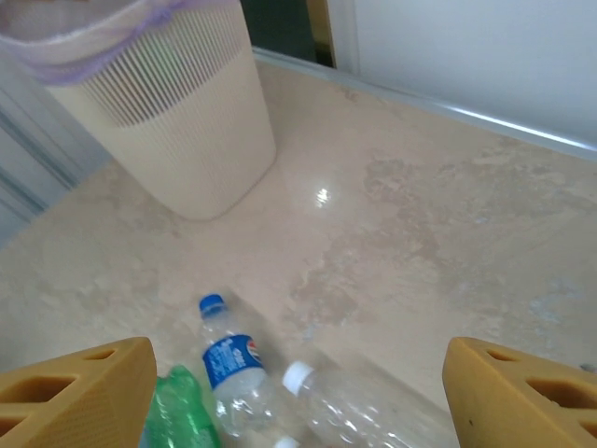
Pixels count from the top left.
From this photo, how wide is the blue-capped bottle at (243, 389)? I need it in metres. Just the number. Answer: 0.054
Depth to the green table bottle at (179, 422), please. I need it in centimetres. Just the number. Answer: 35.0
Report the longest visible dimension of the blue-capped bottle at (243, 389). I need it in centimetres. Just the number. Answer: 14.9
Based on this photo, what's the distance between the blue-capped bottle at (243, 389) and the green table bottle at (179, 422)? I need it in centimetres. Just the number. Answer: 6.8
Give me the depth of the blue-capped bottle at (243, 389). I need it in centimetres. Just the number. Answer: 35.5
